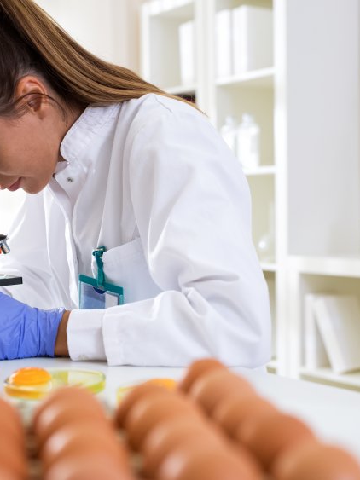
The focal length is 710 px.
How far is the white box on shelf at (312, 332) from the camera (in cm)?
256.2
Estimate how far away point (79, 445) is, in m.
0.493
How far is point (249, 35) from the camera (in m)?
2.848
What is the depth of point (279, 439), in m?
0.503
